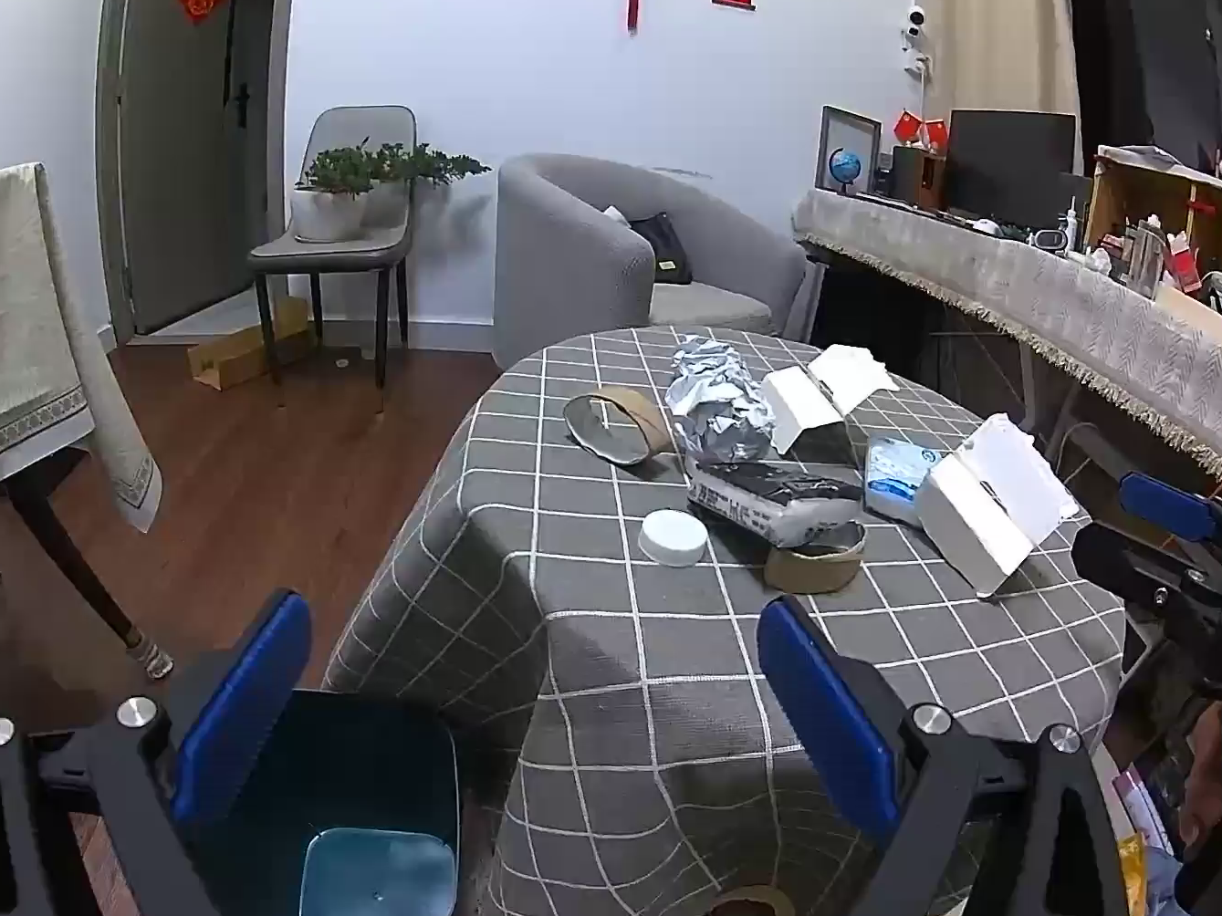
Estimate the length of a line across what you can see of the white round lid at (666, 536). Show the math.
Real span ~ 3.0 cm
Endpoints: (640, 530), (706, 546)
Apparent span = sqrt((706 - 640)**2 + (546 - 530)**2) = 68 px
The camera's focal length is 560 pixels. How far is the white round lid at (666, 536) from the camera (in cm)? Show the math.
Distance from the camera = focal length * real span / apparent span = 560 * 3.0 / 68 = 24.7 cm
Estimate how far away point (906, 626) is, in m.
0.198
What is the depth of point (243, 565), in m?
0.914
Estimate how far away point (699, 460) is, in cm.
29.4
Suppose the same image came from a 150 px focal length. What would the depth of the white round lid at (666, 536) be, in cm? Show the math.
Distance from the camera = focal length * real span / apparent span = 150 * 3.0 / 68 = 6.6 cm
